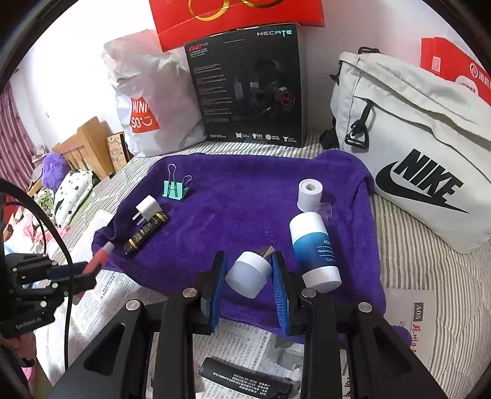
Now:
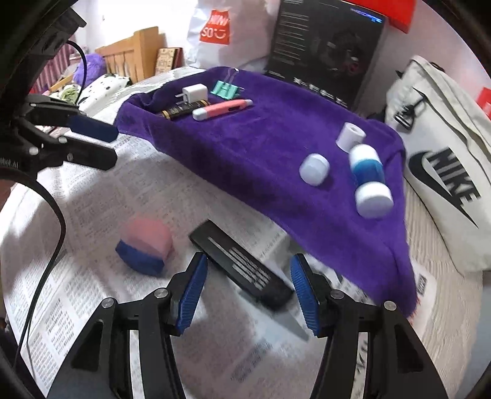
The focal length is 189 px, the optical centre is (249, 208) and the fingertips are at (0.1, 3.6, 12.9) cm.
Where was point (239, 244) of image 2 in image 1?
[237, 367]
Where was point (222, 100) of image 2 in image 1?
[175, 202]
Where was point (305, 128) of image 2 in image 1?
[261, 204]
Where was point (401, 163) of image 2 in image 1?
[368, 191]
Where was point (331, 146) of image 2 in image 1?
[293, 213]
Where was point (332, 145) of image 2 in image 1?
[293, 211]
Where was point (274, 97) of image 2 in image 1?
[223, 174]
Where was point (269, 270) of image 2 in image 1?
[267, 379]
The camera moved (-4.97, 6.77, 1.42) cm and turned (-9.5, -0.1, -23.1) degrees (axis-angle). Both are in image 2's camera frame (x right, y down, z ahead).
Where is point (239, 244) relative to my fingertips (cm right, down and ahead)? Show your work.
Same point in image 1: (237, 367)
Lens distortion: too large to triangulate
Depth ≈ 12.5 cm
Right of the camera = (x - centre x) × depth / focal length = (239 - 249) × 12.5 / 189 = -0.7 cm
Down from the camera = (y - centre y) × depth / focal length = (244 - 208) × 12.5 / 189 = 2.4 cm
Offset = (right, down, depth) - fingertips = (-0.7, 2.4, 12.5) - (0.1, 3.6, 12.9) = (-0.8, -1.2, -0.4) cm
If I closed now, would that point be between the fingertips? maybe
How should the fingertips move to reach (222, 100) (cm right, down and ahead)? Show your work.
Same point in image 1: (175, 202)
Lens distortion: too large to triangulate
Depth ≈ 25.1 cm
Right of the camera ≈ -4.0 cm
Down from the camera ≈ -16.4 cm
Offset = (right, down, depth) - fingertips = (-4.0, -16.4, 25.1) - (0.1, 3.6, 12.9) = (-4.1, -20.0, 12.2) cm
If I closed now, would that point be between the fingertips? no
